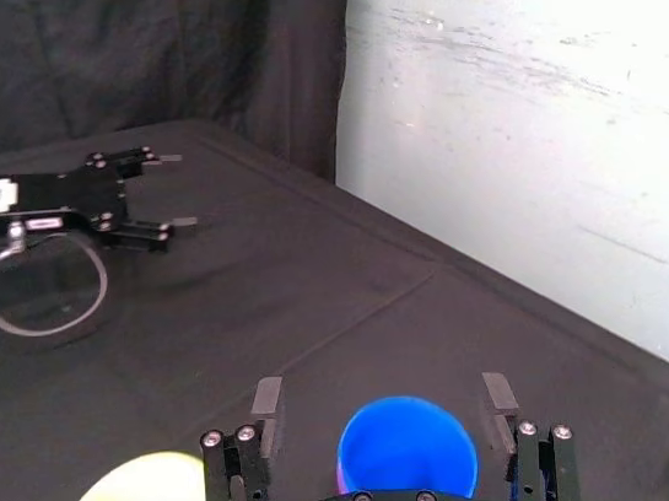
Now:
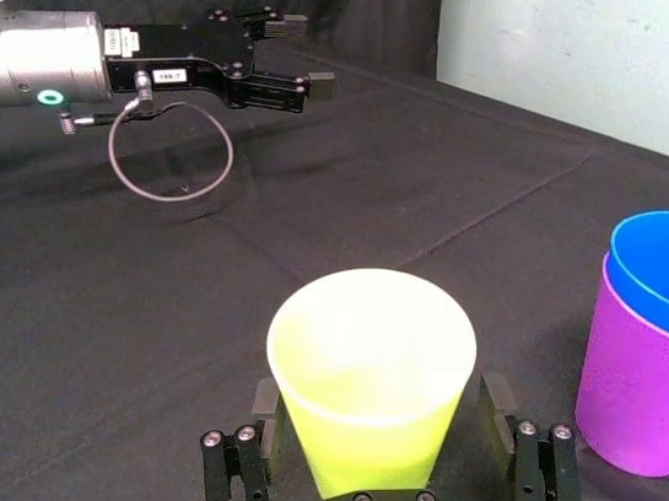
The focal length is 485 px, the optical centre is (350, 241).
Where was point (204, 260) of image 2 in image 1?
[69, 391]
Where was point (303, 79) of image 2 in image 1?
[168, 224]
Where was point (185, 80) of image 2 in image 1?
[60, 225]
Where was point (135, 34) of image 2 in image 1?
[13, 186]
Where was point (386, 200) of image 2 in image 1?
[247, 322]
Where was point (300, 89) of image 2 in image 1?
[163, 236]
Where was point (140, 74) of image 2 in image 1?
[14, 225]
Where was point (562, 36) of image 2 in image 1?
[445, 134]
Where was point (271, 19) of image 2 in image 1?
[147, 159]
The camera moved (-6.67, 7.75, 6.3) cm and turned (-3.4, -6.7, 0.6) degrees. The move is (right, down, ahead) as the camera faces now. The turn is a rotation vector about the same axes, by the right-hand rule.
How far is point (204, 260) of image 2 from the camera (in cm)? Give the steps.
Match in image 1: (69, 391)
Lens distortion: small
With the camera's turn undone = (69, 391) rotated by (3.4, 6.7, -0.6) degrees = (145, 355)
Disparity in y = 355 - 260 = 95 px
Pixels from centre = 355 - 241 = 114 px
Depth = (focal length * move down - pixels from centre * move ahead) / disparity = (485 * 7.75 - 114 * 6.3) / 95 = (3758.75 - 718.2) / 95 = 3040.55 / 95 = 32.0 cm
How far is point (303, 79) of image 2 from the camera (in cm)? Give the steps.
Match in image 1: (168, 224)
Lens distortion: small
With the camera's turn undone = (168, 224) rotated by (3.4, 6.7, -0.6) degrees = (229, 198)
Disparity in y = 198 - 79 = 119 px
Pixels from centre = 198 - 241 = -43 px
Depth = (focal length * move down - pixels from centre * move ahead) / disparity = (485 * 7.75 - (-43) * 6.3) / 119 = (3758.75 - (-270.9)) / 119 = 4029.65 / 119 = 33.9 cm
